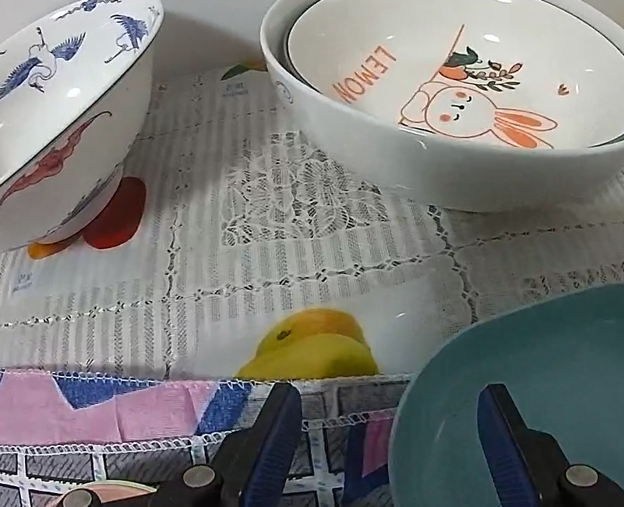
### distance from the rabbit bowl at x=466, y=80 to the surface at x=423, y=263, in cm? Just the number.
12.9

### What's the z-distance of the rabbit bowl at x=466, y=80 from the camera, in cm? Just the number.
22.9

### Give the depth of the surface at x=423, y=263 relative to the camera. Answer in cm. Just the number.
17.5

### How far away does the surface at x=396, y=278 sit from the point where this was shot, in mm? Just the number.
172

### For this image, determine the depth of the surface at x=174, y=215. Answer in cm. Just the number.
20.9

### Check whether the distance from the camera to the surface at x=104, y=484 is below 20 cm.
yep

